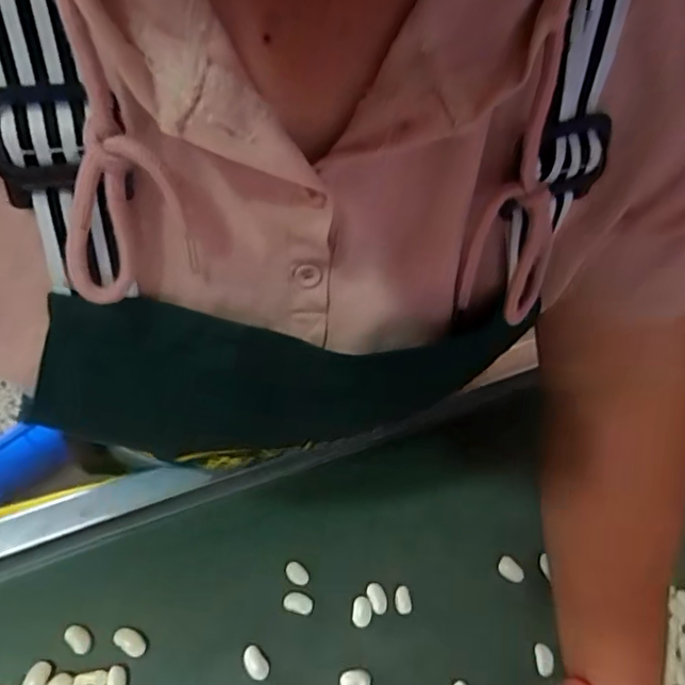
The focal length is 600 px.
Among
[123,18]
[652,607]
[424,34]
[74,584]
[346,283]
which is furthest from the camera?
[74,584]

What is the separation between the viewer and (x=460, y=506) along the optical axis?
1.518 feet

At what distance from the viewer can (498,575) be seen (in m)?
0.459

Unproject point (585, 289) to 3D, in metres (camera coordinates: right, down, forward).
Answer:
(0.124, -0.027, 0.305)

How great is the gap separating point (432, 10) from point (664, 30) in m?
0.087

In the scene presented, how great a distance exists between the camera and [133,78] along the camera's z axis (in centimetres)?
17.5

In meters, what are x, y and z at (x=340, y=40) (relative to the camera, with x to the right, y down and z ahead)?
(-0.001, -0.105, 0.208)

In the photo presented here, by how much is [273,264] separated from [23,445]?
107.3 cm

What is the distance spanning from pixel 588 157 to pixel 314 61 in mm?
115

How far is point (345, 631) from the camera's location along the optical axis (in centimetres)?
43.2

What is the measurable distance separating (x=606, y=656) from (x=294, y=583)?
0.696 ft

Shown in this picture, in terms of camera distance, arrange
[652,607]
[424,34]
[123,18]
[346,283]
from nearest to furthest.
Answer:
1. [123,18]
2. [424,34]
3. [346,283]
4. [652,607]

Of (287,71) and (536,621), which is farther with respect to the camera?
(536,621)

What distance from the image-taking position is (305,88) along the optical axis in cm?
21.3

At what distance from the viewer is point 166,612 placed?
0.422m

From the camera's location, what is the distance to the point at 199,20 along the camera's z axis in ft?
0.607

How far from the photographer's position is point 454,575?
0.453 metres

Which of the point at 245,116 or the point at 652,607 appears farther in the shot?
the point at 652,607

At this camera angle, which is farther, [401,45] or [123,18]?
[401,45]

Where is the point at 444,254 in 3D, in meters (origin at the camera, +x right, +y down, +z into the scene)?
(0.042, -0.036, 0.248)

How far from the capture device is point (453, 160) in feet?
0.750

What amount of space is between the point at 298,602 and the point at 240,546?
0.193ft

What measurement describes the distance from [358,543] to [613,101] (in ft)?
1.133
